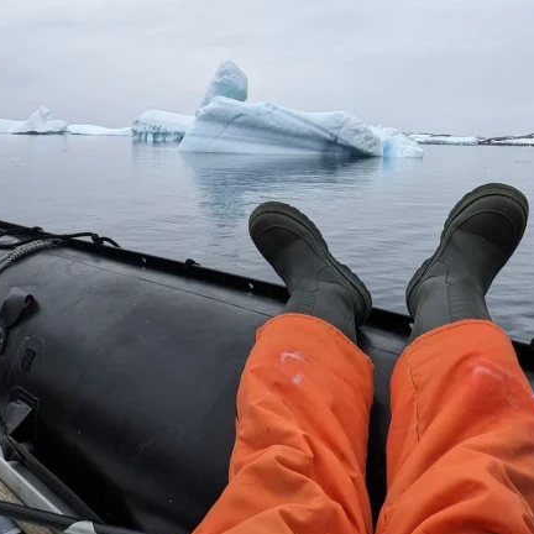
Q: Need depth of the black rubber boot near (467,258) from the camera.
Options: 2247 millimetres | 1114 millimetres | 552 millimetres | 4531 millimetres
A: 1114 millimetres
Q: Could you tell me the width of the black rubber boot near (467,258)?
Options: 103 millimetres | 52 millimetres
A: 103 millimetres
